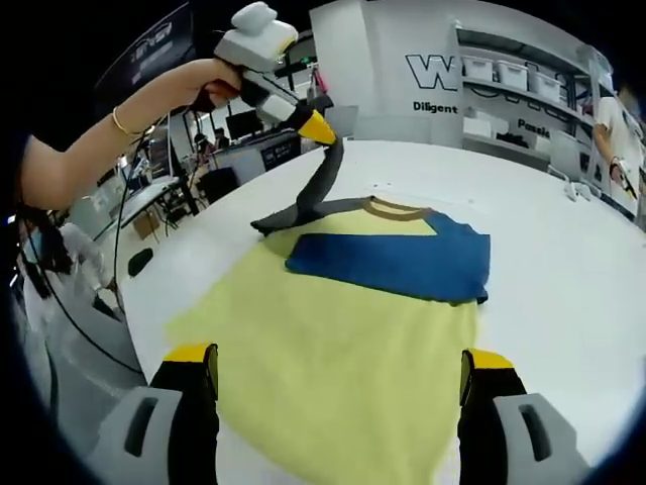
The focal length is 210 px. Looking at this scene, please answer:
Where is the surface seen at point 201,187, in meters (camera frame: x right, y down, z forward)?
(-1.804, -0.890, 2.388)

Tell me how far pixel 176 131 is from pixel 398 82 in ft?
19.159

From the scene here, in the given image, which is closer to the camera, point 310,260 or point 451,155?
point 310,260

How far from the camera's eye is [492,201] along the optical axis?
0.382m

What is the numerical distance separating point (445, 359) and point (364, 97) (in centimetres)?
263.0

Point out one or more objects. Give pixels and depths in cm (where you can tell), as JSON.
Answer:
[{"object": "yellow shirt", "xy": [333, 344], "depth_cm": 20.5}, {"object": "dark sleeve", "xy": [321, 187]}, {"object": "desk", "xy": [565, 273]}]

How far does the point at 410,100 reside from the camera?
6.319 ft

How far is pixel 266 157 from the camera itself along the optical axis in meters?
2.026

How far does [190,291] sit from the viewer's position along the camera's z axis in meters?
0.298

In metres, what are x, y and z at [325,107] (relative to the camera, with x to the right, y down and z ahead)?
(-0.107, -1.746, 2.131)

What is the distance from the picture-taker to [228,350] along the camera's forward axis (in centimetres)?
20.9

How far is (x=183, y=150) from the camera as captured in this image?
441.3 centimetres

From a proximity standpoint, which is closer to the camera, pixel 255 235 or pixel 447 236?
pixel 447 236

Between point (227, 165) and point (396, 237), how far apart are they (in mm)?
2603

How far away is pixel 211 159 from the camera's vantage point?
233.0cm

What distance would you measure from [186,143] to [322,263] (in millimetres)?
6686

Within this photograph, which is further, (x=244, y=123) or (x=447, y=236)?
(x=244, y=123)

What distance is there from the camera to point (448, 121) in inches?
73.13
